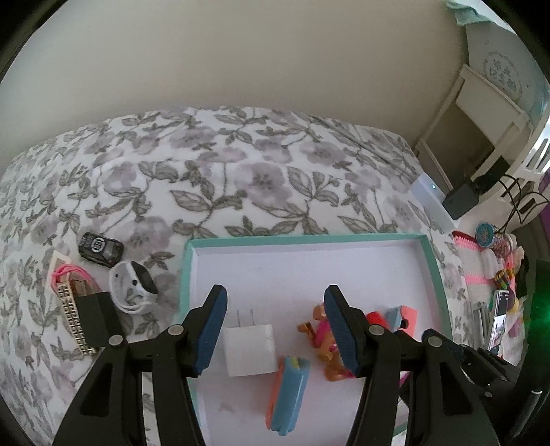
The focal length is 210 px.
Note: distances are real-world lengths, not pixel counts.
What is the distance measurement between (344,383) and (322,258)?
13.7 centimetres

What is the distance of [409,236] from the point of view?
23.1 centimetres

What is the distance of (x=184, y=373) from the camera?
6.1cm

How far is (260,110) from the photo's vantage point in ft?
1.159

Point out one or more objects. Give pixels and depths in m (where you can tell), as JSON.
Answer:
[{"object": "white smartwatch", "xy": [132, 286]}, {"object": "toy car", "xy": [100, 249], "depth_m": 0.168}, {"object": "teal-rimmed white tray", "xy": [309, 239], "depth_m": 0.208}, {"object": "blue-orange case", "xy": [288, 394], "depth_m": 0.127}, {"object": "white charger plug", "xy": [249, 349], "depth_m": 0.150}]

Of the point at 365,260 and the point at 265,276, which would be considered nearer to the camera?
the point at 265,276

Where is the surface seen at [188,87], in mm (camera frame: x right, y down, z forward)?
(-174, -301, 325)

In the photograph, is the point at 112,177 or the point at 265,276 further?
the point at 112,177

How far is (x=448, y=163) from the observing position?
1.364 feet

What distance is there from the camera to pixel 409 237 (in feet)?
0.766

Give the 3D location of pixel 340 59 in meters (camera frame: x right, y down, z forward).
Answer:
(0.133, -0.355, 0.300)

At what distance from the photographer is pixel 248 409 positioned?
0.144m

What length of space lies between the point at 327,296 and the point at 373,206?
21.9 centimetres

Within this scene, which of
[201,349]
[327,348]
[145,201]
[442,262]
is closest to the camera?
[201,349]

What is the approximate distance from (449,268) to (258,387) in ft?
1.059

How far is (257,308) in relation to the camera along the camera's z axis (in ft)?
0.630

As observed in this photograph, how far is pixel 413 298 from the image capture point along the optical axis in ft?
0.715

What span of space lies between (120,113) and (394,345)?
0.576 meters
